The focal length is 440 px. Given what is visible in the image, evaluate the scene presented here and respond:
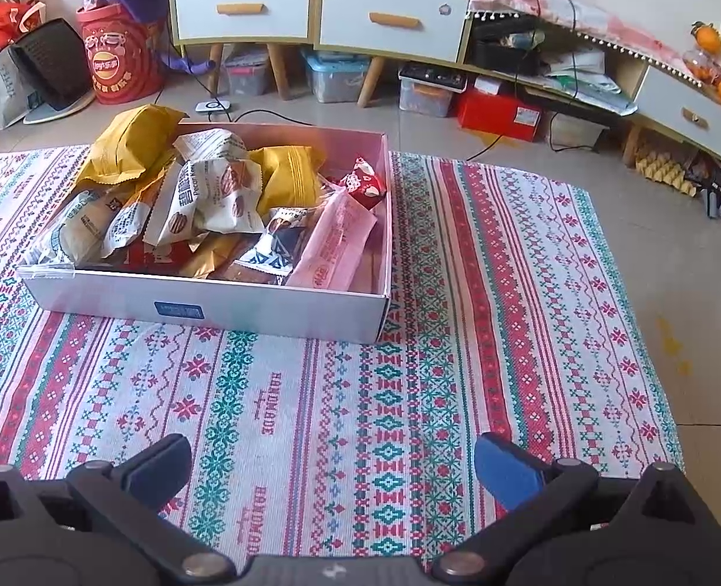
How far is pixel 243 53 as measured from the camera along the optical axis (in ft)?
3.624

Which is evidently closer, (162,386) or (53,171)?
(162,386)

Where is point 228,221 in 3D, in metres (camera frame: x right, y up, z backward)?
(-0.086, 0.048, -0.275)

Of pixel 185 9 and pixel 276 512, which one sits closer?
pixel 276 512

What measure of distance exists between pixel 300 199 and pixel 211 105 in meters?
1.011

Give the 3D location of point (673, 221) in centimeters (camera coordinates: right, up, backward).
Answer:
(99.1, 25.3, -111.0)

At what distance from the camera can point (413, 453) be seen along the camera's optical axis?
229mm

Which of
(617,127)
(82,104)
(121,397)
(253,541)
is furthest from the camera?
(617,127)

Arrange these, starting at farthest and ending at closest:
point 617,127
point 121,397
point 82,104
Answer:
point 617,127
point 82,104
point 121,397

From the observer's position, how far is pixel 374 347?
275 mm

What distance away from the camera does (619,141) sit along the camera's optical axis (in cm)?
128.7

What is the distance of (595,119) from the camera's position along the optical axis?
1.105 meters

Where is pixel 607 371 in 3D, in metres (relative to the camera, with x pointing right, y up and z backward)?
(0.186, -0.054, -0.286)

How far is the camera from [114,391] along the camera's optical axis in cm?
22.9

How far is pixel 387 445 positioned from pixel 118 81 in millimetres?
1380

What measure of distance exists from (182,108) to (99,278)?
107.6 centimetres

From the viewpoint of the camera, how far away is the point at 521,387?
10.59 inches

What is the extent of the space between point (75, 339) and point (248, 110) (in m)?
1.034

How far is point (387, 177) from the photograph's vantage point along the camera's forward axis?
0.322 m

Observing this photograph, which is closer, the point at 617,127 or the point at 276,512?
the point at 276,512

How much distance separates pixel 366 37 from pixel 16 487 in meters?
1.186

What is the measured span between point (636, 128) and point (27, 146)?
189.3 cm

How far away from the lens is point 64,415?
21.6 cm
